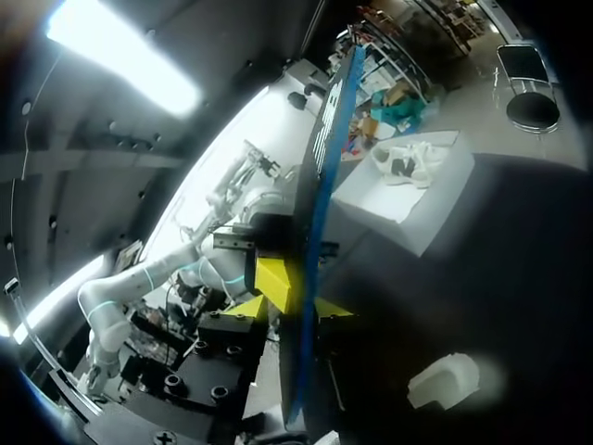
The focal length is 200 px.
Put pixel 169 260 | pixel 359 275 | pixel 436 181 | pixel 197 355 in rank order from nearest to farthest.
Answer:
pixel 197 355
pixel 436 181
pixel 359 275
pixel 169 260

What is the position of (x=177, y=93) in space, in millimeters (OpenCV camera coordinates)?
(-1878, -2183, 2304)

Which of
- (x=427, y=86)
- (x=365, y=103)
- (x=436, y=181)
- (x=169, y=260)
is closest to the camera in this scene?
(x=436, y=181)

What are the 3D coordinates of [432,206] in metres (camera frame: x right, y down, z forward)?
(0.267, -0.034, 0.297)

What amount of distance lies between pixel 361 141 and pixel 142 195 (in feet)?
16.692

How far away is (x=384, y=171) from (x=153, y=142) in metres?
4.063

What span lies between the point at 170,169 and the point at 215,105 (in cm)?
188.3

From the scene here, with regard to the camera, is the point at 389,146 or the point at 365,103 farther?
the point at 365,103

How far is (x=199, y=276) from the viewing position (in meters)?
0.533

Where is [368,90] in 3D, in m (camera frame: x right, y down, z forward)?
(1.474, -2.537, 2.853)

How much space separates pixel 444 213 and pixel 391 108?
2937 mm

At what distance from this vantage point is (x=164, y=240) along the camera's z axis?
4176 mm

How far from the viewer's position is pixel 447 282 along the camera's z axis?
0.238 meters

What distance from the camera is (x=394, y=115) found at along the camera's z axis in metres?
2.378

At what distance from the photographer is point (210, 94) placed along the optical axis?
3.439 m

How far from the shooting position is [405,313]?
0.274 metres

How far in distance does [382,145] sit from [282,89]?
471.2 cm

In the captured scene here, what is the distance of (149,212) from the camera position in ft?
13.212

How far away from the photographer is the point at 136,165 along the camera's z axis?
2.518 m

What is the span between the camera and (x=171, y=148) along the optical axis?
142.23 inches

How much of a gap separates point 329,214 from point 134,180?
431.2 cm

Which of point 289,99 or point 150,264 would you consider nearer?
point 150,264

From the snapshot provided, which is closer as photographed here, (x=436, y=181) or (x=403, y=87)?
(x=436, y=181)
